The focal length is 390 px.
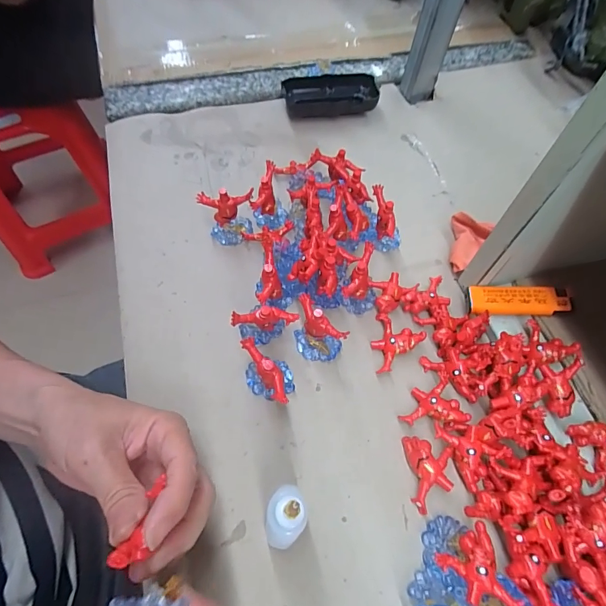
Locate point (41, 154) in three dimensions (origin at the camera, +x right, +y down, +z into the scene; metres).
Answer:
(-0.805, -0.457, 1.212)

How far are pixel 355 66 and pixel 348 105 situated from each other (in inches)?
3.49

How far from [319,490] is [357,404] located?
0.067 meters

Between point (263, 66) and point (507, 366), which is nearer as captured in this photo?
point (507, 366)

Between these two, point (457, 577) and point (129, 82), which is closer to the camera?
point (457, 577)

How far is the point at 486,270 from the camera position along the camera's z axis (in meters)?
0.317

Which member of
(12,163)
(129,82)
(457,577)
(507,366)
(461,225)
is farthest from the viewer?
(12,163)

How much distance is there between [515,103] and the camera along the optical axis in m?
0.507

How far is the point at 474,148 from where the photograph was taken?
1.647 ft

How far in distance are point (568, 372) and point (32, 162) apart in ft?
4.892

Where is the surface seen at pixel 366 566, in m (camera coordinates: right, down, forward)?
(0.041, 0.169, 0.252)

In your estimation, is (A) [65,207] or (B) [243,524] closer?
(B) [243,524]

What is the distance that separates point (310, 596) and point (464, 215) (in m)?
0.335

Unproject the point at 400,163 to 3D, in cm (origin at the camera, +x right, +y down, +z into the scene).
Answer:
(10.8, -15.3, 43.3)

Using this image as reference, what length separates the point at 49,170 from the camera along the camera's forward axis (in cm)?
124.9

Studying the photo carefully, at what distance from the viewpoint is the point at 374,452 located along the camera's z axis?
0.287 meters

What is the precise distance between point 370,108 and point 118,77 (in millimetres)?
296

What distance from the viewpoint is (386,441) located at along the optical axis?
11.43 inches

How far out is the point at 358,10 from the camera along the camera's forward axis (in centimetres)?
56.3

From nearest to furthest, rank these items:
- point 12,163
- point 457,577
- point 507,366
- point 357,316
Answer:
1. point 457,577
2. point 507,366
3. point 357,316
4. point 12,163

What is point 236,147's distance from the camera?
432 mm

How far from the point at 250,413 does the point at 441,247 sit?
23.4 centimetres

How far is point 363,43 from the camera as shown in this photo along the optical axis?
0.522 meters
